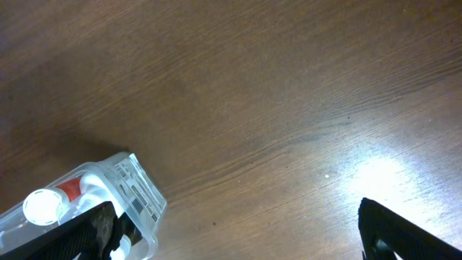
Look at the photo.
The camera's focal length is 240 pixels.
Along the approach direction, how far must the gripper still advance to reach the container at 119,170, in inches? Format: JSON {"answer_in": 6.5}
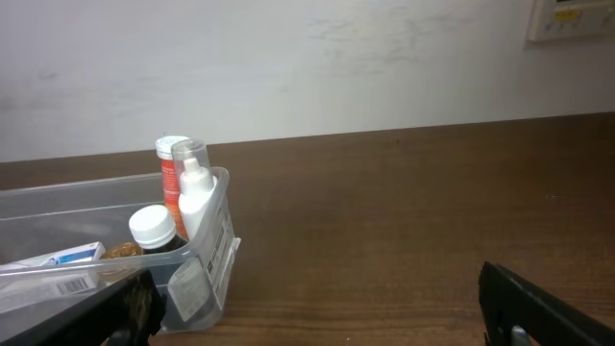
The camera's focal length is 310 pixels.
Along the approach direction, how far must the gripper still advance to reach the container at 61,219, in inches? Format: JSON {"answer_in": 8.4}
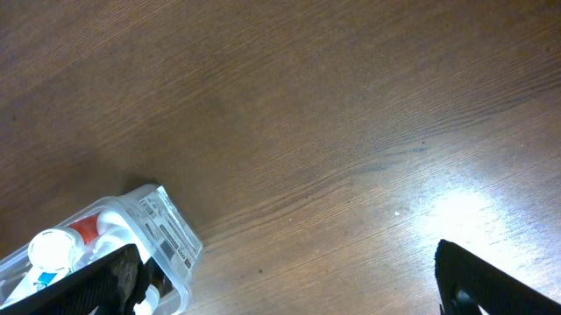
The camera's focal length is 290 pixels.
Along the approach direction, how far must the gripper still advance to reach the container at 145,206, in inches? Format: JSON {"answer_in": 6.5}
